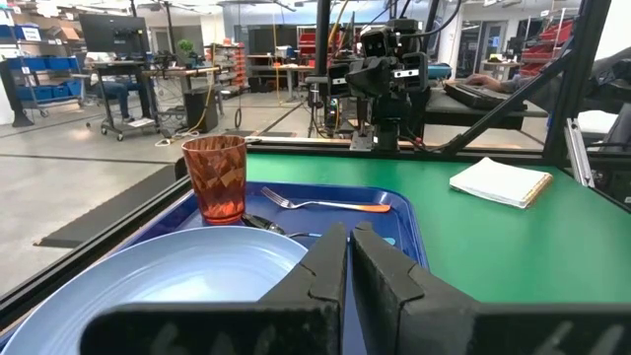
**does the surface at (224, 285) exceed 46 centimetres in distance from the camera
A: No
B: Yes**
A

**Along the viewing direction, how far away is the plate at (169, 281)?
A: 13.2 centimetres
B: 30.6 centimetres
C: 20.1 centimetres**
B

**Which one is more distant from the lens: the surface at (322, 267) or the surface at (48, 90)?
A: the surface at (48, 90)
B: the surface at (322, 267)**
A

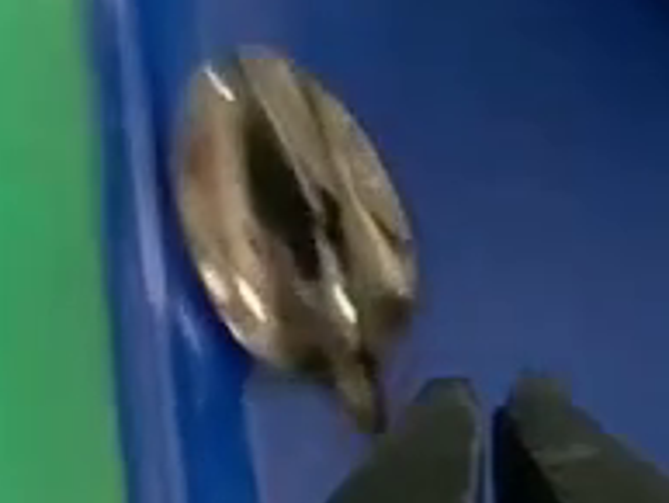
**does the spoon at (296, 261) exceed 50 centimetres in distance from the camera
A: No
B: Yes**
A

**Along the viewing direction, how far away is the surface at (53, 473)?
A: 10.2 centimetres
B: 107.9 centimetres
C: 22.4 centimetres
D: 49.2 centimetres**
C

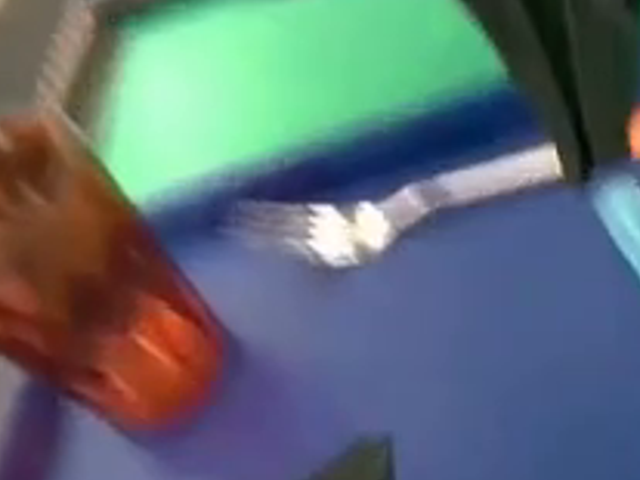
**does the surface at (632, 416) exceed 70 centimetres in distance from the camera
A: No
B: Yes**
A

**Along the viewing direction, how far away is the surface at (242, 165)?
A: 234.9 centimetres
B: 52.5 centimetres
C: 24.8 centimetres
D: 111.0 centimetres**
B

